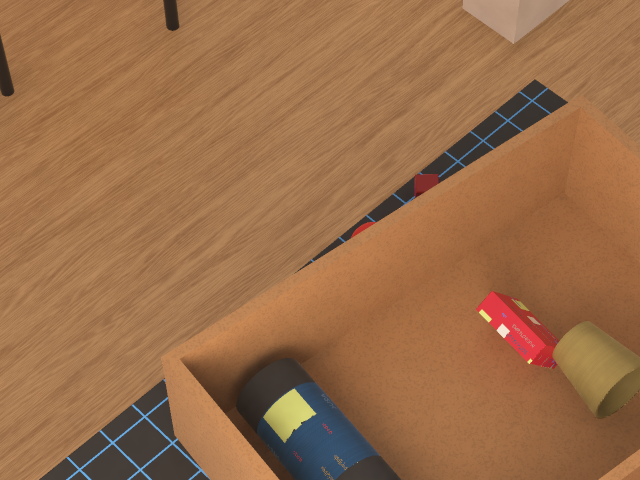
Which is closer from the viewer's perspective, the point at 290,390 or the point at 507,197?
the point at 290,390

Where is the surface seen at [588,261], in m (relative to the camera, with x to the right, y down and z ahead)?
(0.329, 0.026, 1.954)

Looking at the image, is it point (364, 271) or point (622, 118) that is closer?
point (364, 271)

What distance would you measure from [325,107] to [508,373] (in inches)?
58.75

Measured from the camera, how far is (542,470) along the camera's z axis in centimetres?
178.7

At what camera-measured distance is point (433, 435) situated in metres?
1.814

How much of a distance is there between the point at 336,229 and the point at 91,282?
482 mm

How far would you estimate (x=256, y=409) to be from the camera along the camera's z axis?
1.756 metres

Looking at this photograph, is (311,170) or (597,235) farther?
(311,170)

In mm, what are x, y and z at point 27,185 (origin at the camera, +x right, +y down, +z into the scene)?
(-581, -108, 3164)

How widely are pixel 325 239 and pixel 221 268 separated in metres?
0.210

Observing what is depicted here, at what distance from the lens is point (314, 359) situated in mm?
1875

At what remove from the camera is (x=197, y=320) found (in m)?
2.974

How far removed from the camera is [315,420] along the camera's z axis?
172.7 cm

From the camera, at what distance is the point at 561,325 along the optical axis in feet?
6.232

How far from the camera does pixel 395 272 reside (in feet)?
6.120

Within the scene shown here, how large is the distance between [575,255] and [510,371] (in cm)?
18.9
